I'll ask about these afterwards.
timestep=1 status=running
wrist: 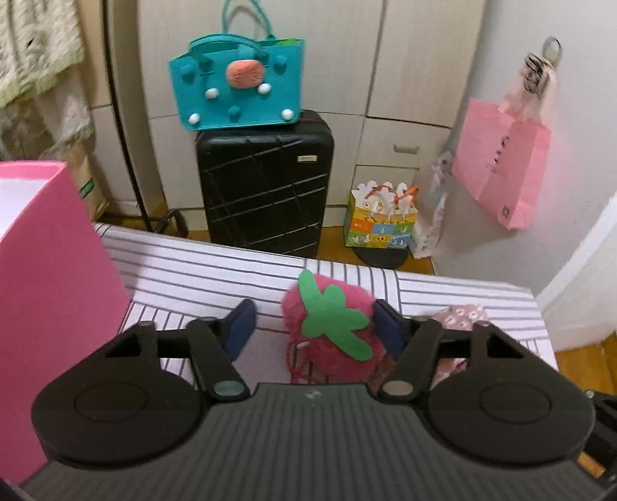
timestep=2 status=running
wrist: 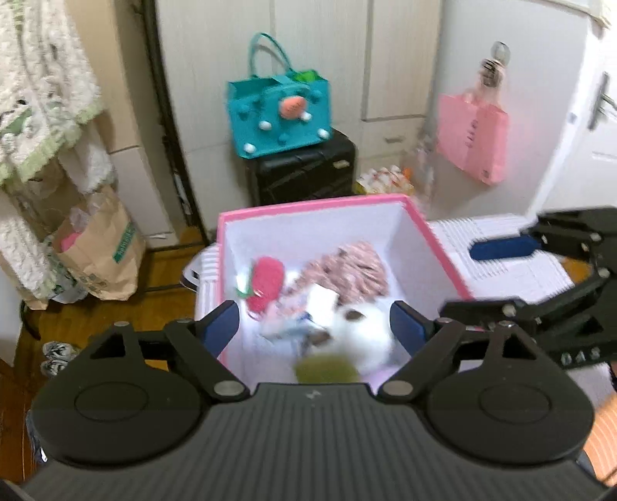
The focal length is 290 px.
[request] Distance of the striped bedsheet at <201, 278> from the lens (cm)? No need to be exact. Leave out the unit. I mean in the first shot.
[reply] 19
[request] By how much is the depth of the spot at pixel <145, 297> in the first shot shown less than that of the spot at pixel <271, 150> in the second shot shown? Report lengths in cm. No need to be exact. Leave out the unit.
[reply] 64
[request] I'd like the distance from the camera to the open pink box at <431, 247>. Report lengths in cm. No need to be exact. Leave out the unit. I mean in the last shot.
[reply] 27
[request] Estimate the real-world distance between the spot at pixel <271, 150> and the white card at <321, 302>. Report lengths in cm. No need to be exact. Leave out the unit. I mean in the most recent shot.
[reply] 66
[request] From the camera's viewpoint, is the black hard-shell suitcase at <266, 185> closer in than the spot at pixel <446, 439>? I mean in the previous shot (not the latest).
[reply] No
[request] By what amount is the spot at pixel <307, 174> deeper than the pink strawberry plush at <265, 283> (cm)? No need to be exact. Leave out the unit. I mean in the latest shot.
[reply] 58
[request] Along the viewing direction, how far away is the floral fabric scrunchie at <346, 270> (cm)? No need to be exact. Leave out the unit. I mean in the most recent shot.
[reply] 27
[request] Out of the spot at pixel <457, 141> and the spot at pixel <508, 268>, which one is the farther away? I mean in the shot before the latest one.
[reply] spot at pixel <457, 141>
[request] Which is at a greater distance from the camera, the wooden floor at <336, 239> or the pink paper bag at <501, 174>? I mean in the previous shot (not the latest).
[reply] wooden floor
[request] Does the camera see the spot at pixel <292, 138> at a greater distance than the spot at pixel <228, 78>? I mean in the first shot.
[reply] Yes
